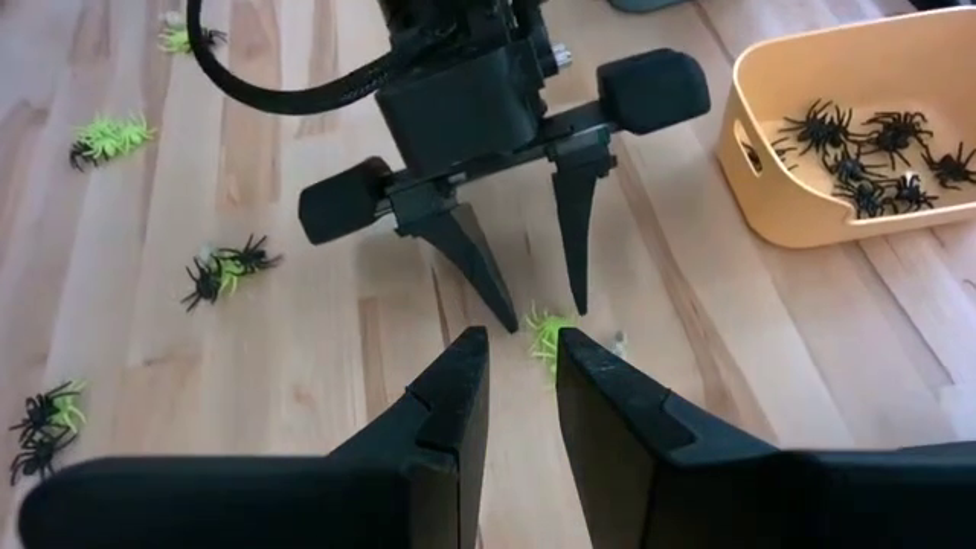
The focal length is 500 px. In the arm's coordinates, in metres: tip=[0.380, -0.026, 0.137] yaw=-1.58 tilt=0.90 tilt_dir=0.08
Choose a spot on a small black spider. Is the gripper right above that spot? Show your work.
Small black spider: pixel (950, 168)
Going straight down, the gripper lands at: (543, 462)
Error right in the image ~ 0.235 m
Error up in the image ~ 0.147 m
Image right, in the arm's axes = (cos(yaw), sin(yaw)) = (cos(-1.58), sin(-1.58)) = (-0.009, -1.000)
Image up, in the arm's axes = (-sin(yaw), cos(yaw)) = (1.000, -0.009)
Move = error right * image right + error up * image up = 0.235 * (-0.009, -1.000) + 0.147 * (1.000, -0.009) = (0.145, -0.236) m
New position = tip + move = (0.380, -0.026) + (0.145, -0.236) = (0.525, -0.262) m
Length of the move = sqrt(0.145**2 + (-0.236)**2) = 0.277 m
Lined up (within 0.02 m)? 0.277 >= 0.02, so no
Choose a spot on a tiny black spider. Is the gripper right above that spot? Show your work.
Tiny black spider: pixel (208, 275)
Going straight down, the gripper lands at: (543, 462)
Error right in the image ~ -0.187 m
Error up in the image ~ 0.103 m
Image right, in the arm's axes = (cos(yaw), sin(yaw)) = (cos(-1.58), sin(-1.58)) = (-0.009, -1.000)
Image up, in the arm's axes = (-sin(yaw), cos(yaw)) = (1.000, -0.009)
Move = error right * image right + error up * image up = -0.187 * (-0.009, -1.000) + 0.103 * (1.000, -0.009) = (0.105, 0.186) m
New position = tip + move = (0.380, -0.026) + (0.105, 0.186) = (0.485, 0.160) m
Length of the move = sqrt(0.105**2 + 0.186**2) = 0.214 m
Lined up (within 0.02 m)? 0.214 >= 0.02, so no
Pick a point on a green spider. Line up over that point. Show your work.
Green spider: pixel (543, 322)
Going straight down, the gripper lands at: (543, 462)
Error right in the image ~ 0.004 m
Error up in the image ~ 0.068 m
Image right, in the arm's axes = (cos(yaw), sin(yaw)) = (cos(-1.58), sin(-1.58)) = (-0.009, -1.000)
Image up, in the arm's axes = (-sin(yaw), cos(yaw)) = (1.000, -0.009)
Move = error right * image right + error up * image up = 0.004 * (-0.009, -1.000) + 0.068 * (1.000, -0.009) = (0.068, -0.005) m
New position = tip + move = (0.380, -0.026) + (0.068, -0.005) = (0.448, -0.031) m
Length of the move = sqrt(0.068**2 + (-0.005)**2) = 0.068 m
Lined up before the move (within 0.02 m)? 0.068 >= 0.02, so no
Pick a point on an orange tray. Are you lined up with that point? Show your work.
Orange tray: pixel (892, 63)
Going straight down, the gripper lands at: (543, 462)
Error right in the image ~ 0.207 m
Error up in the image ~ 0.199 m
Image right, in the arm's axes = (cos(yaw), sin(yaw)) = (cos(-1.58), sin(-1.58)) = (-0.009, -1.000)
Image up, in the arm's axes = (-sin(yaw), cos(yaw)) = (1.000, -0.009)
Move = error right * image right + error up * image up = 0.207 * (-0.009, -1.000) + 0.199 * (1.000, -0.009) = (0.197, -0.209) m
New position = tip + move = (0.380, -0.026) + (0.197, -0.209) = (0.577, -0.235) m
Length of the move = sqrt(0.197**2 + (-0.209)**2) = 0.287 m
Lined up (within 0.02 m)? 0.287 >= 0.02, so no
